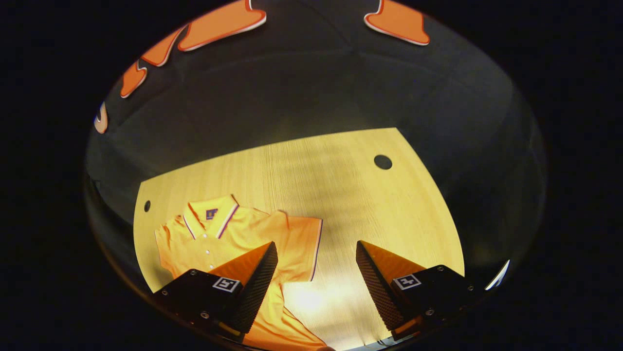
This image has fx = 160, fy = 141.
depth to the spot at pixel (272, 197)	36 cm
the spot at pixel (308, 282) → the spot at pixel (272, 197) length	23 cm
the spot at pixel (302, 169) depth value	40 cm
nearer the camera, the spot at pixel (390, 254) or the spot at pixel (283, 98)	The spot at pixel (390, 254)
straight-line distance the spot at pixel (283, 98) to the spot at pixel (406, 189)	39 cm
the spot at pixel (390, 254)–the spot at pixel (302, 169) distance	32 cm
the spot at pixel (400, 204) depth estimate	33 cm
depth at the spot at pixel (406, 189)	35 cm
